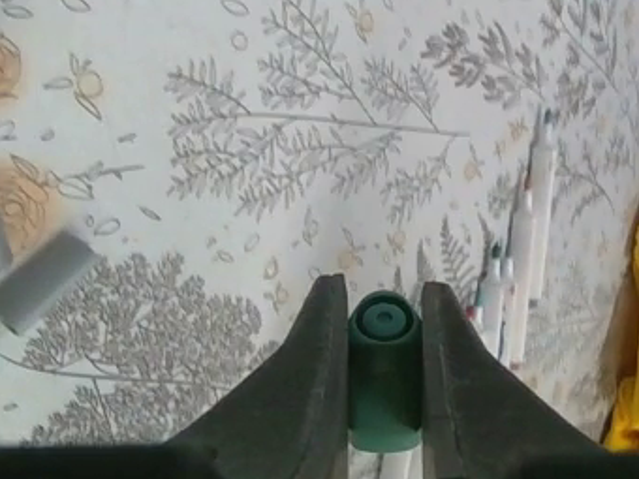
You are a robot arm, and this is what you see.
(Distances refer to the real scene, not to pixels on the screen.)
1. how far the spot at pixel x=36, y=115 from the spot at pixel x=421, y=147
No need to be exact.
18 cm
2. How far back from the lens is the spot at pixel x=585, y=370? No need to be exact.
55 cm
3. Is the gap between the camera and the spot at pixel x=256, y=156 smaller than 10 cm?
No
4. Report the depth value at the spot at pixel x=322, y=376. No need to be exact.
10 cm
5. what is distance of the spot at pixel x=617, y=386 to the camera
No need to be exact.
60 cm
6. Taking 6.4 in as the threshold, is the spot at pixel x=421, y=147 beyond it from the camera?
Yes
